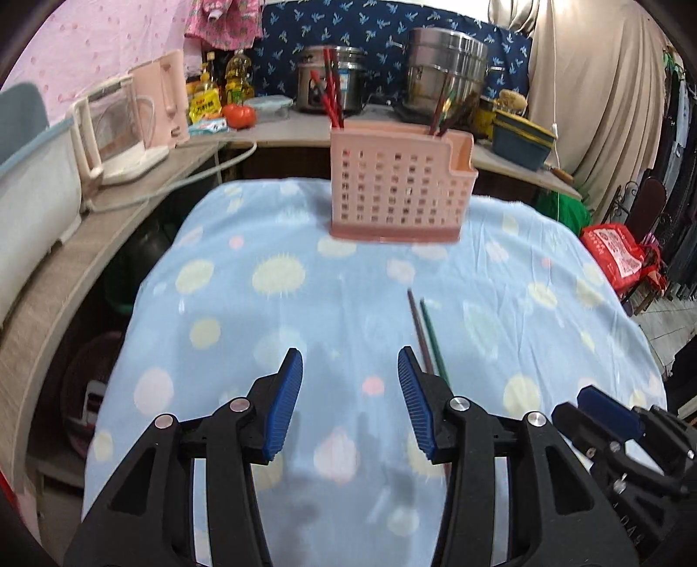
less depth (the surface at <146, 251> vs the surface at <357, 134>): The surface at <357, 134>.
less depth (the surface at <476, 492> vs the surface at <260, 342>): The surface at <476, 492>.
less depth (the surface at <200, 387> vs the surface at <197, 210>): The surface at <200, 387>.
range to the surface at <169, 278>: 28 centimetres.
